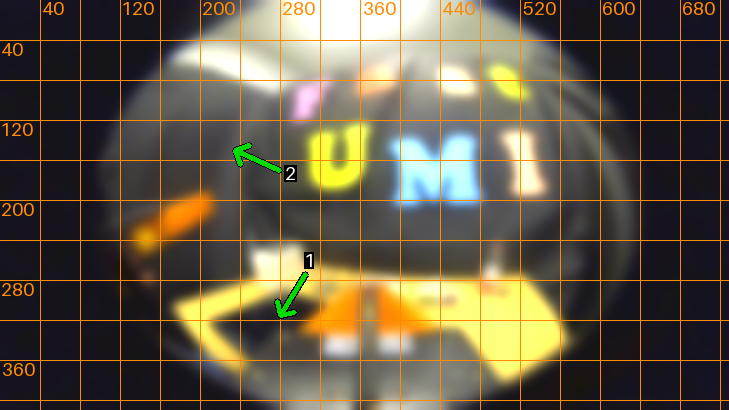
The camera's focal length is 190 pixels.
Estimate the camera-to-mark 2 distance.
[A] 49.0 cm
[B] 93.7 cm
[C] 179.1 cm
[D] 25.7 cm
[B] 93.7 cm
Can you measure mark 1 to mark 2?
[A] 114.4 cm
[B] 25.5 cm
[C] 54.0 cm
[A] 114.4 cm
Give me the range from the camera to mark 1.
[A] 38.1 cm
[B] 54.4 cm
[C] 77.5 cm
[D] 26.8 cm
[A] 38.1 cm
